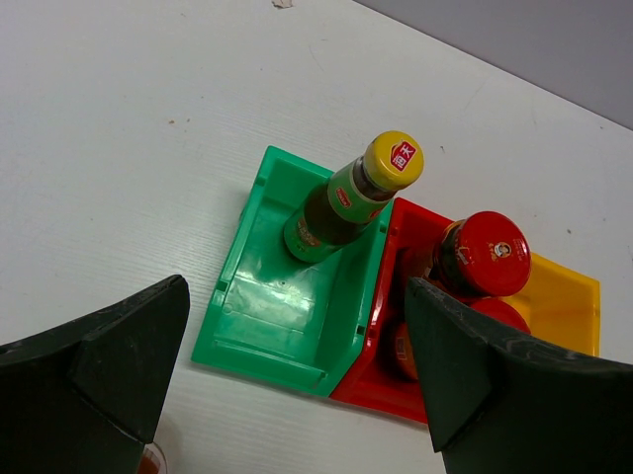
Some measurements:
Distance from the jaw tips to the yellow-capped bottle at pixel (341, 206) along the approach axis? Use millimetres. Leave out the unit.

101

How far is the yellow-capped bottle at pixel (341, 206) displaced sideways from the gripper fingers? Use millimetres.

right: 26

